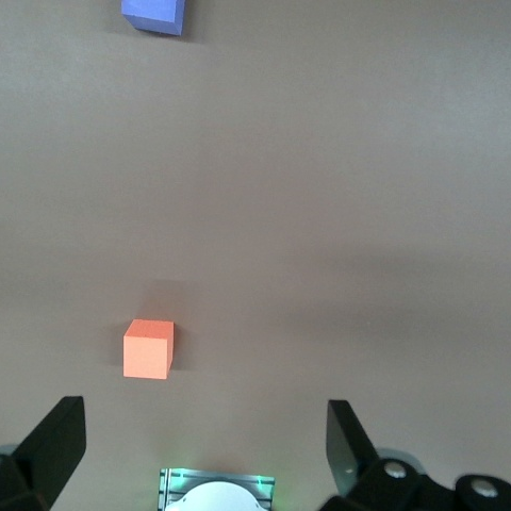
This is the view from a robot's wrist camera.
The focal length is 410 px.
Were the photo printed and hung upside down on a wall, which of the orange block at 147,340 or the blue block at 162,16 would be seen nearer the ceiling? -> The orange block.
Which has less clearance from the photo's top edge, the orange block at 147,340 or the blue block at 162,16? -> The blue block.
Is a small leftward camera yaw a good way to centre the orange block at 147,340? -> Yes.
